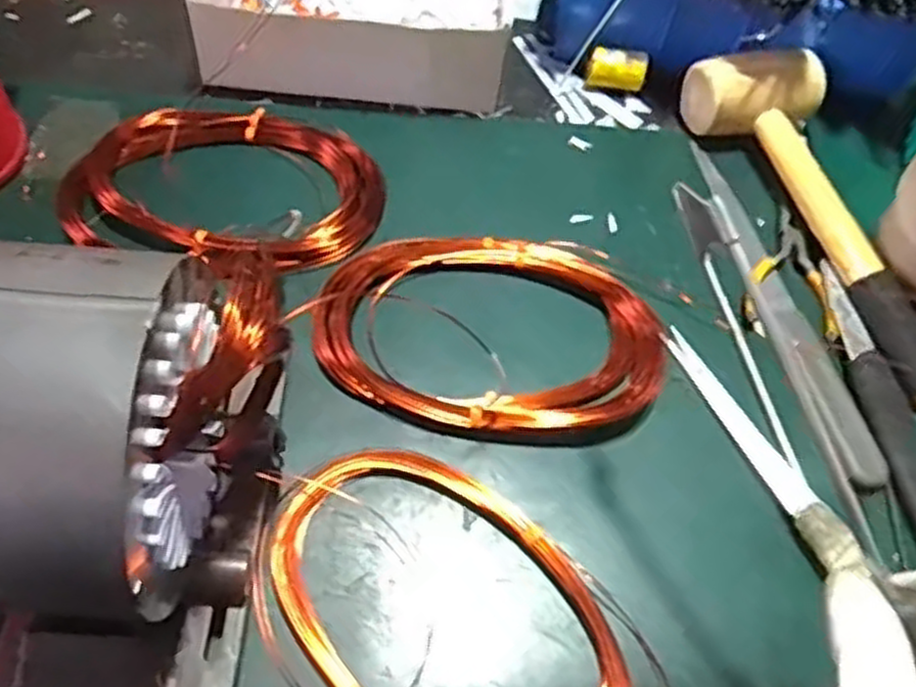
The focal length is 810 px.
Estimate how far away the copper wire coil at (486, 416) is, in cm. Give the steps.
Edge pixels: (313, 320), (666, 356)
True span ~ 22.4 cm
Apparent span = sqrt((666 - 313)**2 + (356 - 320)**2) = 355 px
Distance from the camera = focal length * true span / apparent span = 810 * 22.4 / 355 = 51.1 cm
